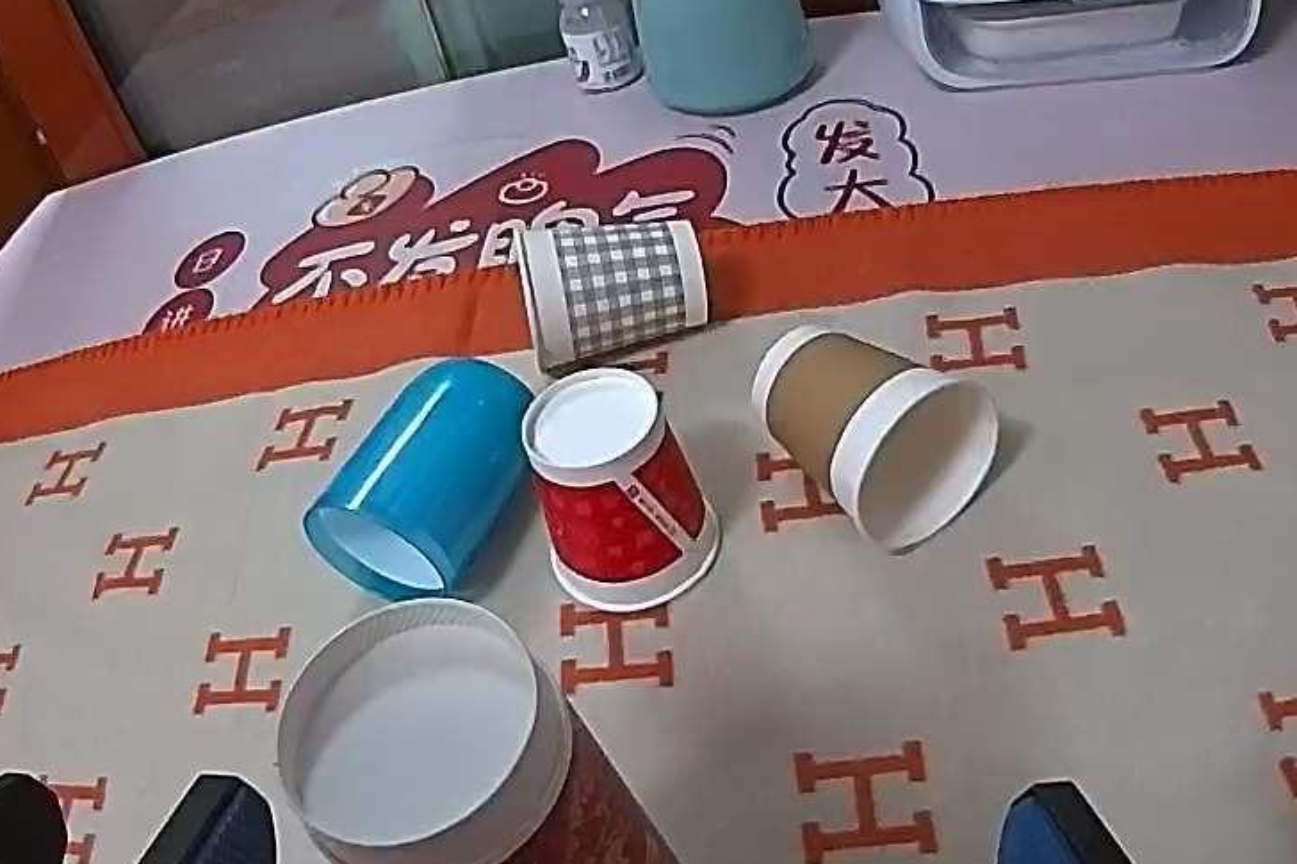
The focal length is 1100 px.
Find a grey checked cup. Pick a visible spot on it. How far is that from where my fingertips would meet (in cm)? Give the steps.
Where the fingertips would meet: at (644, 820), depth ~ 12.9 cm
Grey checked cup: at (611, 294), depth ~ 52.3 cm
Forward = object depth - fingertip depth = 52.3 - 12.9 = 39.4 cm
Right of the fingertips ~ -1.2 cm
Down from the fingertips ~ -14.4 cm
Straight-line distance = sqrt(forward**2 + right**2 + down**2) = sqrt(39.4**2 + (-1.2)**2 + (-14.4)**2) = 42.0 cm
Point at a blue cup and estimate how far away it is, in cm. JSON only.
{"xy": [412, 472], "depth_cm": 45.6}
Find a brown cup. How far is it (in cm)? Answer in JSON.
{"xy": [875, 428], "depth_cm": 40.3}
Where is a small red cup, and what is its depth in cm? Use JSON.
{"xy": [620, 494], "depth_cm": 41.5}
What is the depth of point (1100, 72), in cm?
65.0
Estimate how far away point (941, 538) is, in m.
0.44
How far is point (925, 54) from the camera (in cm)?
65.3
